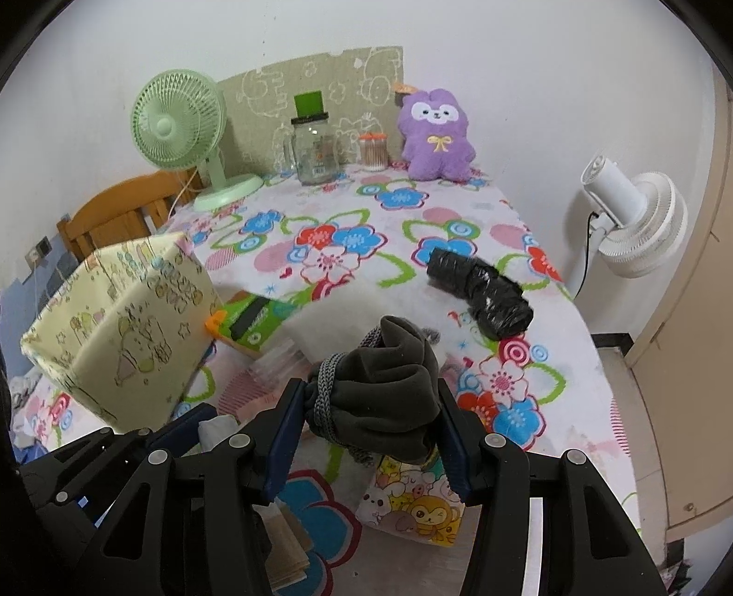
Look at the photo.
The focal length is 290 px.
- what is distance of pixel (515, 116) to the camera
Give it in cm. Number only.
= 49.3
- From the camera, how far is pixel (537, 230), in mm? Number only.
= 677
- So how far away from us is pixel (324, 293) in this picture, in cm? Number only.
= 27.3
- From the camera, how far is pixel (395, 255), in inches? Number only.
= 12.2
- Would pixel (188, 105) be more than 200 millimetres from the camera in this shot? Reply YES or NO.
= YES
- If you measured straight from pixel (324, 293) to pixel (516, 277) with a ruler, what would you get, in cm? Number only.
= 19.6
